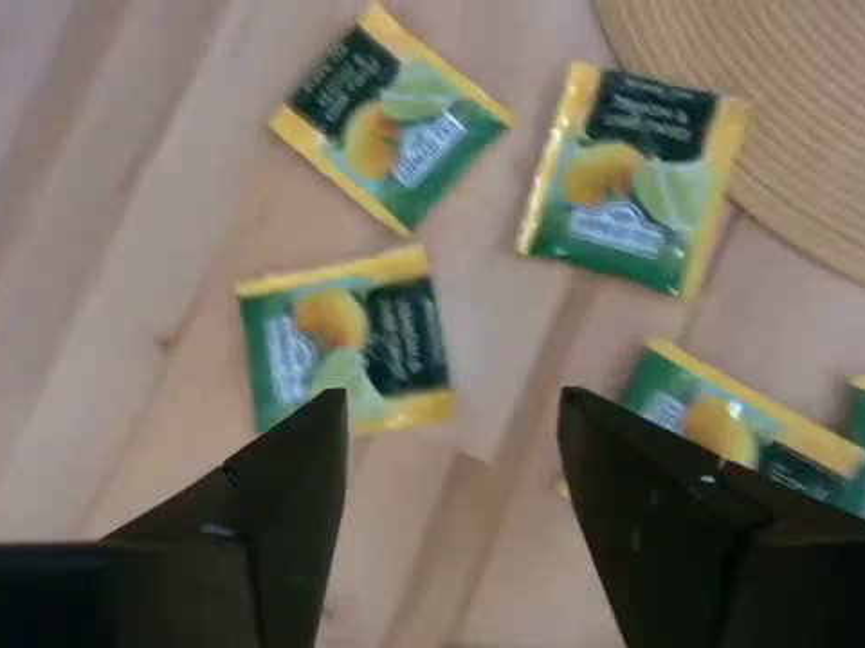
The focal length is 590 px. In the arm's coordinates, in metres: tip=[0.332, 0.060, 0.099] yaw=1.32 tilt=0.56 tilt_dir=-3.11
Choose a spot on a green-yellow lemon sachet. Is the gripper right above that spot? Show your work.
Green-yellow lemon sachet: at (622, 213)
Spot straight below the gripper: (491, 425)
Error right in the image ≈ 0.050 m
Error up in the image ≈ 0.076 m
Image right, in the arm's axes = (cos(yaw), sin(yaw)) = (cos(1.32), sin(1.32)) = (0.248, 0.969)
Image up, in the arm's axes = (-sin(yaw), cos(yaw)) = (-0.969, 0.248)
Move = error right · image right + error up · image up = 0.050 · (0.248, 0.969) + 0.076 · (-0.969, 0.248) = (-0.061, 0.067) m
New position = tip + move = (0.332, 0.060) + (-0.061, 0.067) = (0.271, 0.127) m
Length of the move = √((-0.061)² + 0.067²) = 0.091 m
Lined up (within 0.02 m)? 0.091 ≥ 0.02, so no
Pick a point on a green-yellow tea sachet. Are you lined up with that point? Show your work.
Green-yellow tea sachet: at (343, 321)
Spot straight below the gripper: (491, 425)
Error right in the image ≈ -0.055 m
Error up in the image ≈ 0.038 m
Image right, in the arm's axes = (cos(yaw), sin(yaw)) = (cos(1.32), sin(1.32)) = (0.248, 0.969)
Image up, in the arm's axes = (-sin(yaw), cos(yaw)) = (-0.969, 0.248)
Move = error right · image right + error up · image up = -0.055 · (0.248, 0.969) + 0.038 · (-0.969, 0.248) = (-0.050, -0.044) m
New position = tip + move = (0.332, 0.060) + (-0.050, -0.044) = (0.282, 0.016) m
Length of the move = √((-0.050)² + (-0.044)²) = 0.067 m
Lined up (within 0.02 m)? 0.067 ≥ 0.02, so no
